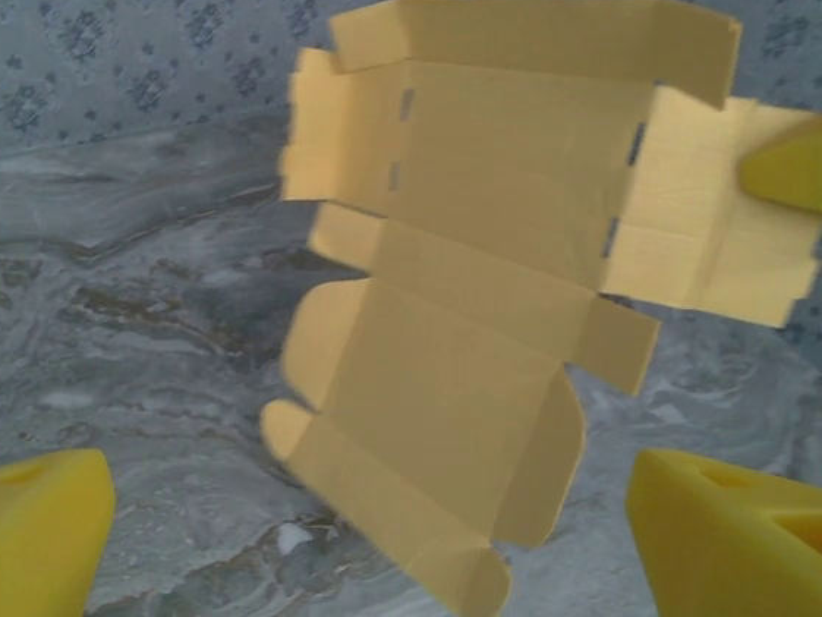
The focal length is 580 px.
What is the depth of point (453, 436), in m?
0.31
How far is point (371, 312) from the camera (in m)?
0.35
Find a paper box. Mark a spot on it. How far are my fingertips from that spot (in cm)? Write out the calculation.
Where the fingertips would meet: at (368, 482), depth ≈ 9.3 cm
Paper box: at (517, 159), depth ≈ 29.2 cm
Forward = object depth - fingertip depth = 29.2 - 9.3 = 19.9 cm
Right of the fingertips ≈ 7.9 cm
Down from the fingertips ≈ -8.9 cm
Distance = sqrt(forward^2 + right^2 + down^2) = sqrt(19.9^2 + 7.9^2 + (-8.9)^2) = 23.2 cm
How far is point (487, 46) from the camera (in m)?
0.29
